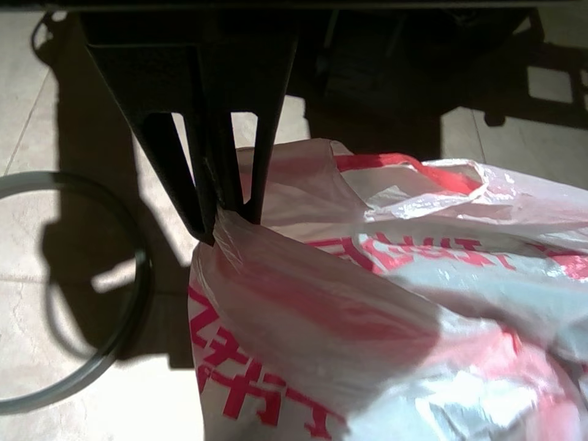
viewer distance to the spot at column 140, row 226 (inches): 17.2
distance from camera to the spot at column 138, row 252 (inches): 16.4
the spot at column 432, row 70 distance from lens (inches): 24.8
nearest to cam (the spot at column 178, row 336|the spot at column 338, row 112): spot at column 178, row 336
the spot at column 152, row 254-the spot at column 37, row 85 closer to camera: spot at column 152, row 254
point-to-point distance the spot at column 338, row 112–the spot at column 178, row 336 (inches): 14.4
